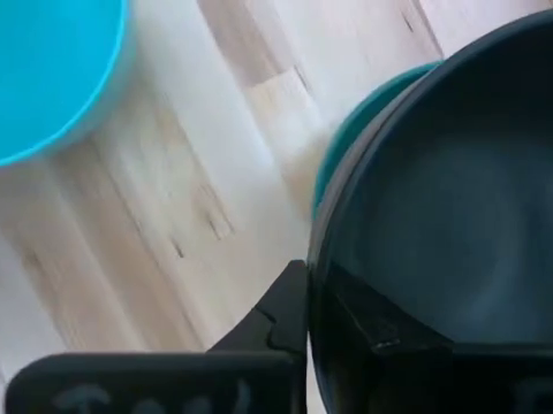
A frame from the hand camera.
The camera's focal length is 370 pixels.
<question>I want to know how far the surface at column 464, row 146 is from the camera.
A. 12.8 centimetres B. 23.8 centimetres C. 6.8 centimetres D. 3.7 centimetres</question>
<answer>A. 12.8 centimetres</answer>
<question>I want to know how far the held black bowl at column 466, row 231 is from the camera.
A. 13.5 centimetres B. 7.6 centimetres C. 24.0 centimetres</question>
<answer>A. 13.5 centimetres</answer>
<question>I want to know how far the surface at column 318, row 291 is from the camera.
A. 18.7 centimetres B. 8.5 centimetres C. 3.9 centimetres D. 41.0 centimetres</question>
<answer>B. 8.5 centimetres</answer>
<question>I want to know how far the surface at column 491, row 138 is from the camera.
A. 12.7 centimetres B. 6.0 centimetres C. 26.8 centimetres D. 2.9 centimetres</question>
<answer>A. 12.7 centimetres</answer>
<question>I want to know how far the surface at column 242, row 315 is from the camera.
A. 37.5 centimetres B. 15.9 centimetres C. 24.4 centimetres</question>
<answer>C. 24.4 centimetres</answer>
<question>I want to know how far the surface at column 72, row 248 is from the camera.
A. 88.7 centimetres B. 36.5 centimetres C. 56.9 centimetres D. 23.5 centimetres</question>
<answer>D. 23.5 centimetres</answer>
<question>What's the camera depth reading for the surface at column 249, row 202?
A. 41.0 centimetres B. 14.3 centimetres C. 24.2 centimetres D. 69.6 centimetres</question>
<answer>C. 24.2 centimetres</answer>
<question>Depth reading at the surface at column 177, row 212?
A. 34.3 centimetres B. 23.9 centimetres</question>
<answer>B. 23.9 centimetres</answer>
